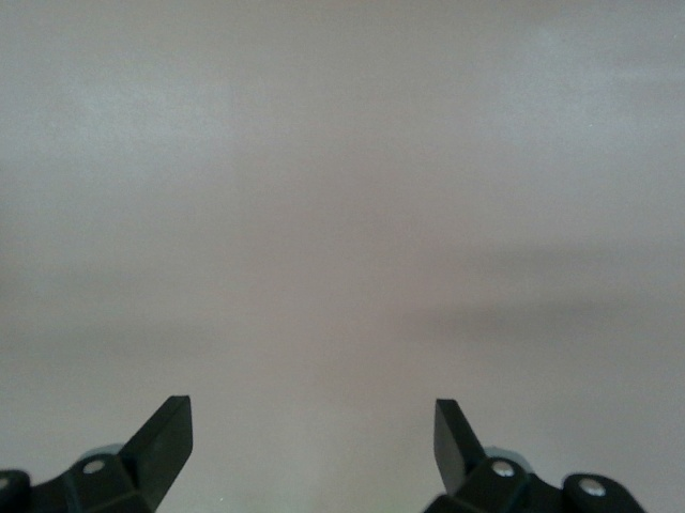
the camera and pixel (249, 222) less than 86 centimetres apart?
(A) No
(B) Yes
(B) Yes

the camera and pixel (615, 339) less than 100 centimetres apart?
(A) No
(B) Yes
(B) Yes

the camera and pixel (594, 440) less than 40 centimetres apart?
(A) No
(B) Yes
(A) No

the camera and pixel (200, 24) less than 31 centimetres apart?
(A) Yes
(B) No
(B) No

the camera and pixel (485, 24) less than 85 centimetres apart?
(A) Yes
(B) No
(A) Yes

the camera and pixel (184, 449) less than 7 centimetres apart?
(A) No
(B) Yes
(A) No

